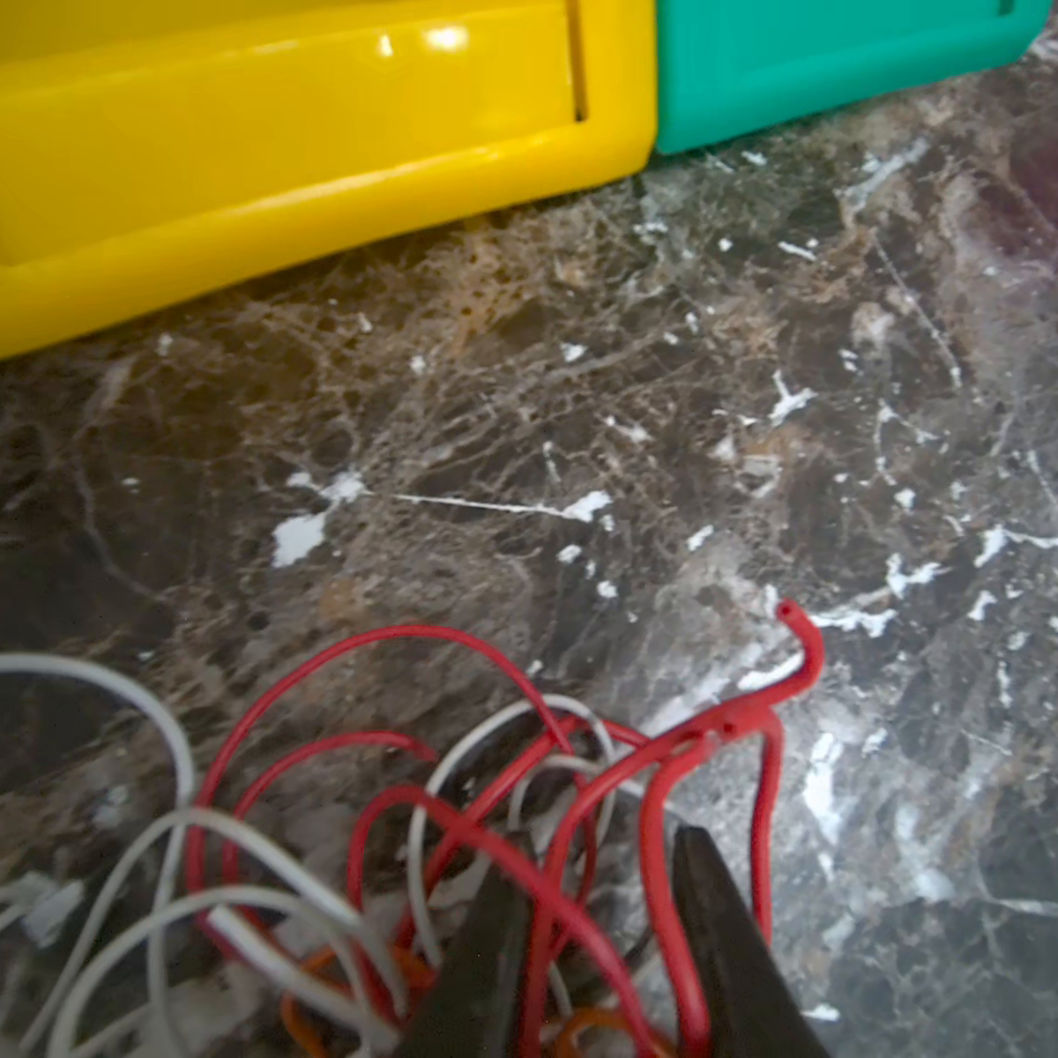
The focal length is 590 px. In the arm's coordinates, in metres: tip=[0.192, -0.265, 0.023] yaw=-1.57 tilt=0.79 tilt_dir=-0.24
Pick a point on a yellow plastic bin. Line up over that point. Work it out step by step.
Yellow plastic bin: pixel (32, 167)
Spot straight below the gripper: (585, 845)
Error right in the image ≈ -0.081 m
Error up in the image ≈ 0.084 m
Image right, in the arm's axes = (cos(yaw), sin(yaw)) = (cos(-1.57), sin(-1.57)) = (0.001, -1.000)
Image up, in the arm's axes = (-sin(yaw), cos(yaw)) = (1.000, 0.001)
Move = error right × image right + error up × image up = -0.081 × (0.001, -1.000) + 0.084 × (1.000, 0.001) = (0.084, 0.081) m
Target = tip + move = (0.192, -0.265) + (0.084, 0.081) = (0.276, -0.184) m
Distance to move = √(0.084² + 0.081²) = 0.117 m
Lined up before the move (within 0.02 m)? 0.117 ≥ 0.02, so no
